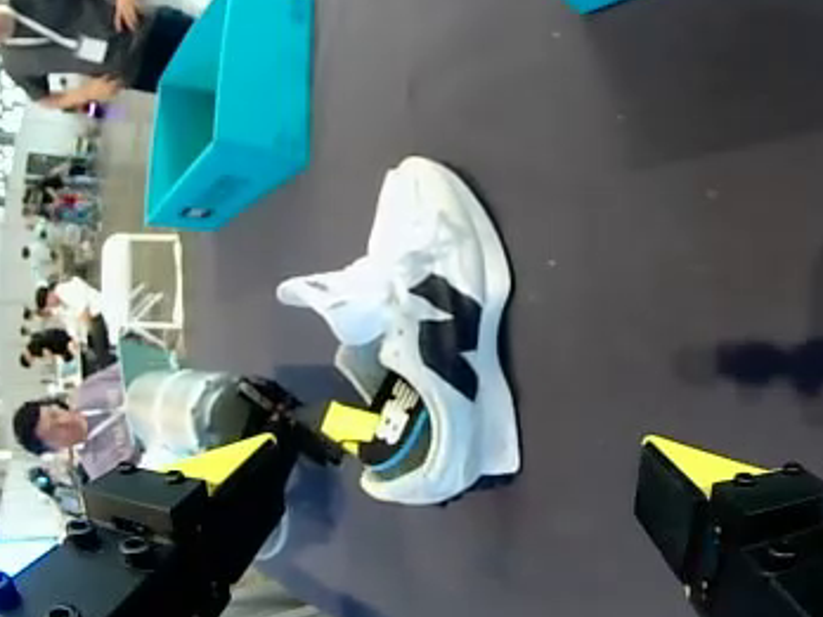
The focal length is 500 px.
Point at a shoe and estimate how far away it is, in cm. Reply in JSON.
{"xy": [410, 310], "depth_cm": 35.8}
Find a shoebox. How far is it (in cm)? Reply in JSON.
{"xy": [235, 83], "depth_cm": 55.4}
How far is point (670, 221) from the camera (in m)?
0.320
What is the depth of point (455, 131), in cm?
45.7
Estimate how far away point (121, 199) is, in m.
5.113
